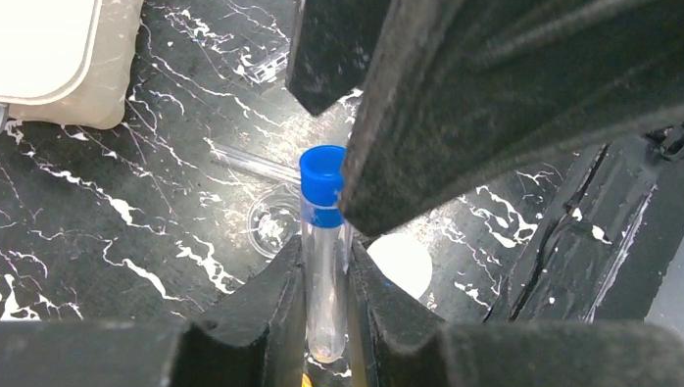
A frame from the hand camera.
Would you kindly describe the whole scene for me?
Dark gripper parts fill the upper right and the bottom of the view, with a clear, blue-topped tube between the lower fingers. Behind it is a black, white-veined surface with some clear items, a round white object and a pale container in the upper left corner. The edge of the surface and a darker area are visible on the right.
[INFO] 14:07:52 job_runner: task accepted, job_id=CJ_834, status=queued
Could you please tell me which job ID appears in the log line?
CJ_834
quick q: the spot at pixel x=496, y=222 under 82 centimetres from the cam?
yes
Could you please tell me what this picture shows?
A clear plastic tube with a blue top is held upright between dark gripper fingers above a black surface with white marble-like veins.
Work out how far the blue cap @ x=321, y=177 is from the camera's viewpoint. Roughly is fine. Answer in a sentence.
The blue cap @ x=321, y=177 sits about 9 centimetres away.
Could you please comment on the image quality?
The scene is fairly well lit, but the picture looks a little soft.
